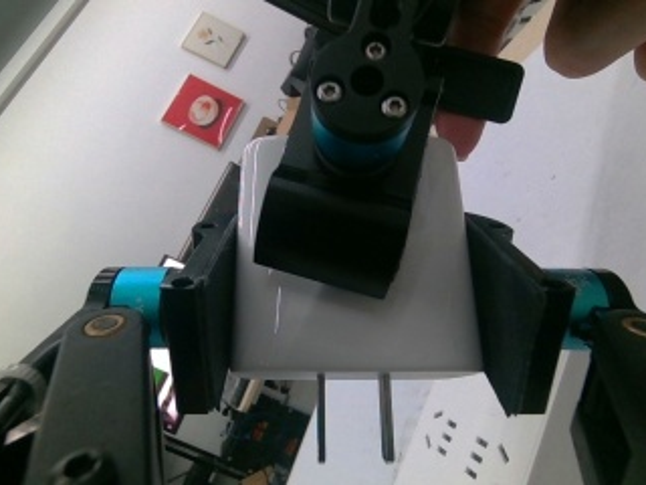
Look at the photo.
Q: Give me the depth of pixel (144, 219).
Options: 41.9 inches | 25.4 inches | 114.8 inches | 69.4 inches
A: 114.8 inches
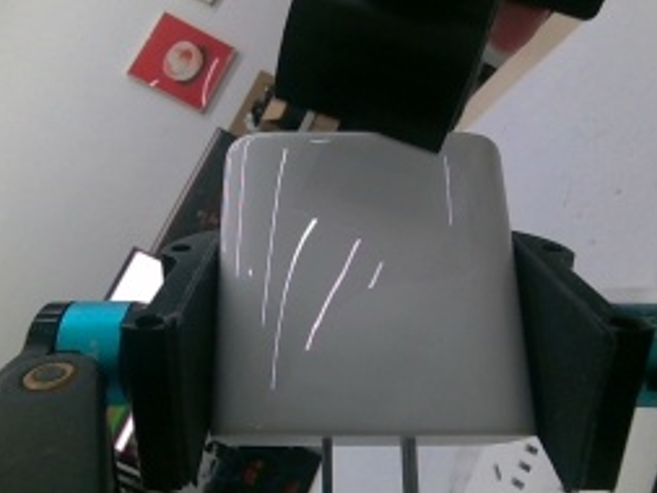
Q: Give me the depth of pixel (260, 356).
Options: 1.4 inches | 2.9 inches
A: 2.9 inches
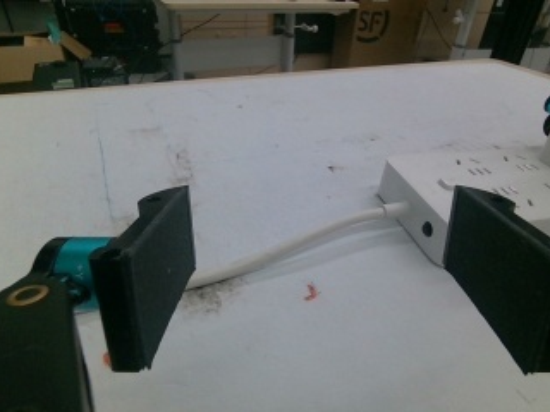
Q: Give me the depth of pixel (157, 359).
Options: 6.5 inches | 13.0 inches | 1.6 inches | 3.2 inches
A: 6.5 inches
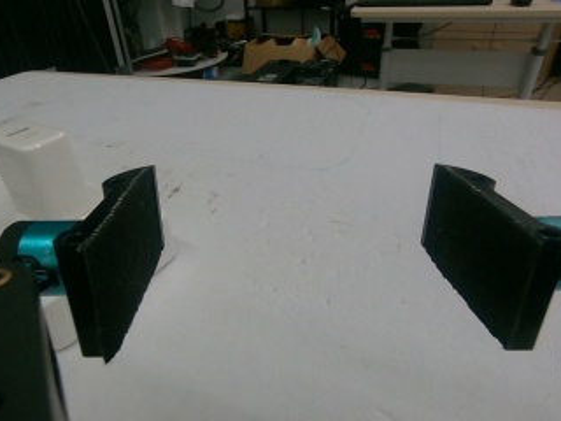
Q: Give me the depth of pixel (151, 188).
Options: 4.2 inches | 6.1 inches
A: 4.2 inches
